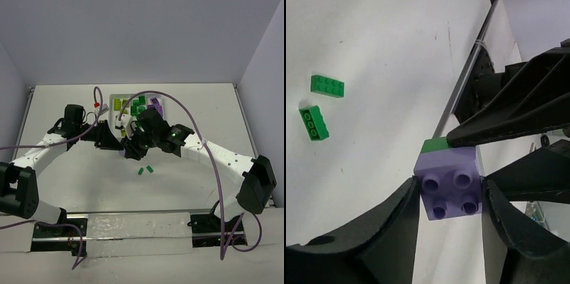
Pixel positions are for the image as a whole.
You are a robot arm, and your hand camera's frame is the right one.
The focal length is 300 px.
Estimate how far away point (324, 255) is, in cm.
4.6
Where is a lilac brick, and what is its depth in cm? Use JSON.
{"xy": [449, 185], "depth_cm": 14.7}
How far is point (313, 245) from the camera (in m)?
0.068
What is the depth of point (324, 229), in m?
0.296
